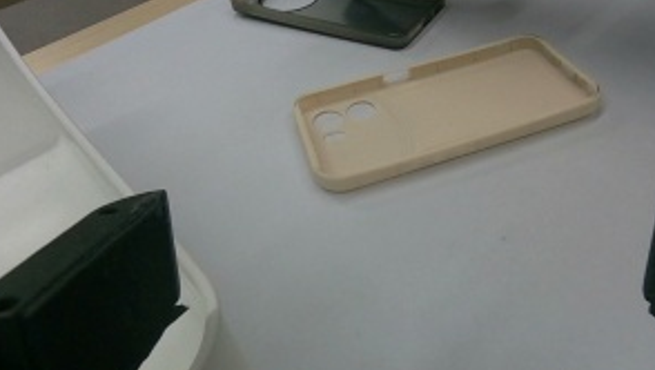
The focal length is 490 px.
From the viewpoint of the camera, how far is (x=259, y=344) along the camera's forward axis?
0.668 ft

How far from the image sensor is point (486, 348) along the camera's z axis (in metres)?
0.184

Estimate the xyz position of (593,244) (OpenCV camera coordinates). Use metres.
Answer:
(0.119, 0.027, 0.207)

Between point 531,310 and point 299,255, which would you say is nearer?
point 531,310

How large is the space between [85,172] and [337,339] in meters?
0.186

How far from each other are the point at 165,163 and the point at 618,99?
26.9 cm

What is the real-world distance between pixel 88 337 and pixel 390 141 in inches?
8.71

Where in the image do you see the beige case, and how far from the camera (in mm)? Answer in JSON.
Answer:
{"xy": [446, 110], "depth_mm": 283}

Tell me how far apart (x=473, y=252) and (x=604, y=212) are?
0.220 feet

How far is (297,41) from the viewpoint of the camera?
0.369m

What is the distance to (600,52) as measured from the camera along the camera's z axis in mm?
302

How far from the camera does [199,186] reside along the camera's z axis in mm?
276

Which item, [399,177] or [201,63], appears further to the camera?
[201,63]

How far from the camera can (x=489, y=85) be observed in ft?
0.962

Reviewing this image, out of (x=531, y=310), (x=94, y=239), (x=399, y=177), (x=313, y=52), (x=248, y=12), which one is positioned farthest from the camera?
(x=248, y=12)

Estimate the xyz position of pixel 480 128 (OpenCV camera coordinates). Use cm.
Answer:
(8.7, -3.2, 26.9)

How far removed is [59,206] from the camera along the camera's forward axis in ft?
0.927

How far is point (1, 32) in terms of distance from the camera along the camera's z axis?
22.5cm
